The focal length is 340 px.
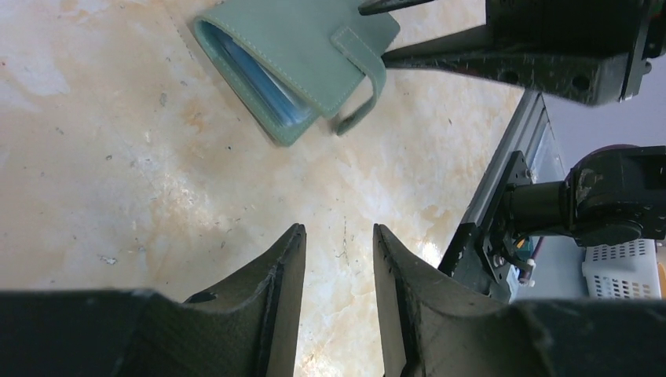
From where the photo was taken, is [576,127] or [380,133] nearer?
[380,133]

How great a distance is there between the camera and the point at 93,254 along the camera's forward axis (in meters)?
0.127

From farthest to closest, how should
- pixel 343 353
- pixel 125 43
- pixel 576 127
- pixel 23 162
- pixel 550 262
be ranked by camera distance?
pixel 576 127, pixel 550 262, pixel 343 353, pixel 125 43, pixel 23 162

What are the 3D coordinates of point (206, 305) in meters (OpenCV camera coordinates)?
(-0.025, 0.023, 0.065)

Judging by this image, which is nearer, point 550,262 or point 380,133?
point 380,133

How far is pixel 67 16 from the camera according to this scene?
0.423ft

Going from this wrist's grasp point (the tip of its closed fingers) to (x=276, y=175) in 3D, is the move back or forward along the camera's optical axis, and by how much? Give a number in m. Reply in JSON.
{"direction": "forward", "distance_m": 0.040}

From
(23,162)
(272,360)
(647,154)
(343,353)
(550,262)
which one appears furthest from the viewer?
(550,262)

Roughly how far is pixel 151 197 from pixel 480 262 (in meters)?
0.323

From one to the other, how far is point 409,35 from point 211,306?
1.007 feet

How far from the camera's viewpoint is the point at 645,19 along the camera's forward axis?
13.0 cm

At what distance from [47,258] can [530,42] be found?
226 millimetres

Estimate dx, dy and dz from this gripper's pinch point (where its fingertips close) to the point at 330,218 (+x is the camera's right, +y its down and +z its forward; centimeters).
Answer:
(-0.5, 0.0, 6.6)

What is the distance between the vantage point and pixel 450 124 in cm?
34.8

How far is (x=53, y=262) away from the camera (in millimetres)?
118

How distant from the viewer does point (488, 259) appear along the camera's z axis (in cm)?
35.9

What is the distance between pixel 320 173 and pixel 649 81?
0.602m

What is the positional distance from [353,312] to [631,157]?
1.000ft

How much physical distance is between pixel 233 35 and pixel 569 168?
0.707 metres

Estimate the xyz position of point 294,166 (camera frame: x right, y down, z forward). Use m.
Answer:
(-0.026, -0.013, 0.199)

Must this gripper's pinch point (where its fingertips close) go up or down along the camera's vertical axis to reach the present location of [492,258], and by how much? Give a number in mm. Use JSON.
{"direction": "down", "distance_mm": 55}

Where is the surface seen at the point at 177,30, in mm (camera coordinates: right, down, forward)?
(-76, -74, 158)

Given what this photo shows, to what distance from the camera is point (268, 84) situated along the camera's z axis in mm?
172

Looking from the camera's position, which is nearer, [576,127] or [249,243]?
[249,243]

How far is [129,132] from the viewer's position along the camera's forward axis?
5.51 inches

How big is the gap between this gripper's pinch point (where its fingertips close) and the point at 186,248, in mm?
68

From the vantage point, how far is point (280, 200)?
7.48 inches
